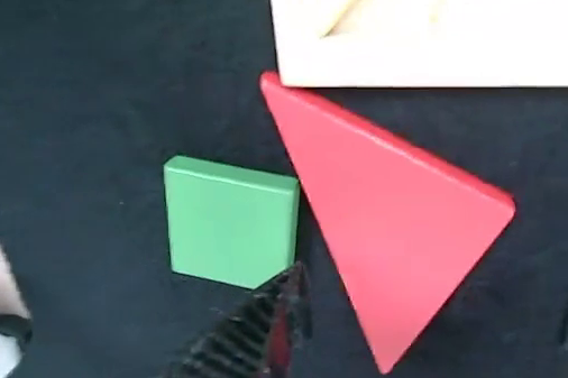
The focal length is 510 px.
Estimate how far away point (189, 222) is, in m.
0.143
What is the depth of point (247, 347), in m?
0.098
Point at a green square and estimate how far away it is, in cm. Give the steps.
Position in the image: (232, 223)
Opposite edges: (166, 212), (295, 237)
Apparent size = sqrt((295 - 166)^2 + (237 - 212)^2) = 131 px
Physical size: about 3.7 cm
Distance from the camera = focal length * physical size / apparent size = 510 * 3.7 / 131 = 14.4 cm
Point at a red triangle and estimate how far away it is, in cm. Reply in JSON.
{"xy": [391, 213], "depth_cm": 13.6}
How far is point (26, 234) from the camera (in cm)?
16.3
